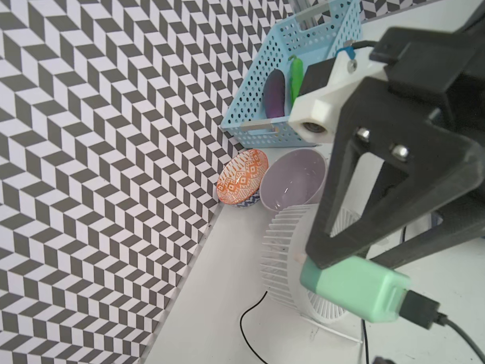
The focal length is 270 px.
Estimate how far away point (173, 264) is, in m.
0.571
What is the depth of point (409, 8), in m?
0.526
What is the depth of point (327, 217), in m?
0.147
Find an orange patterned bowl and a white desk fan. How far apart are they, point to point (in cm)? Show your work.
Orange patterned bowl: at (239, 178), depth ≈ 54.9 cm
White desk fan: at (287, 256), depth ≈ 28.4 cm
Offset across the image ≈ 11.9 cm
Depth offset = 54.9 - 28.4 = 26.5 cm
Straight-line distance = sqrt(offset across the image^2 + depth offset^2) = sqrt(11.9^2 + 26.5^2) = 29.0 cm
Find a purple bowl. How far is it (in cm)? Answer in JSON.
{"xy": [293, 181], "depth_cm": 45.5}
